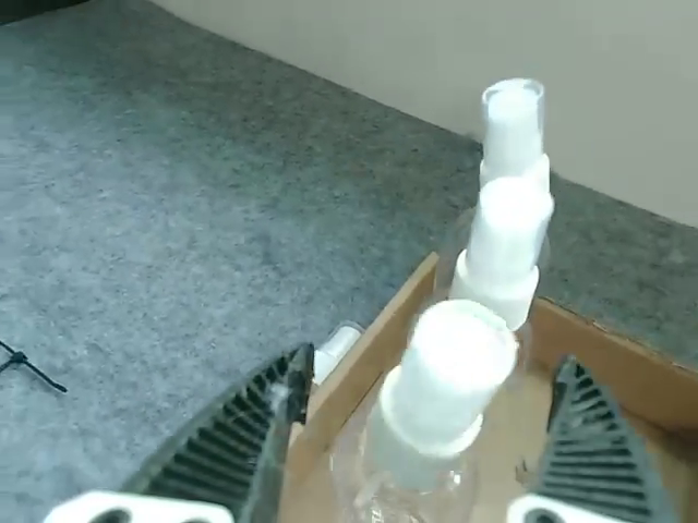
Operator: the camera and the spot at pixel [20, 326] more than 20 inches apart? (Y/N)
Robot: N
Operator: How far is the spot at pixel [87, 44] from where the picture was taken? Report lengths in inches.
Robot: about 18.1 inches
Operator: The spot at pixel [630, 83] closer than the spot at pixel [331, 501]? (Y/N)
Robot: N
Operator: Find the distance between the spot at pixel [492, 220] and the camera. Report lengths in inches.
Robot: about 4.7 inches
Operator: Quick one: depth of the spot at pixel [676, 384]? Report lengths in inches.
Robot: about 8.3 inches
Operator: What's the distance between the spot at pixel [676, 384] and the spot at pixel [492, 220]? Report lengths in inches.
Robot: about 6.0 inches
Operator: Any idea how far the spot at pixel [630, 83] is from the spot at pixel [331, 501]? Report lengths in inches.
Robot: about 11.3 inches
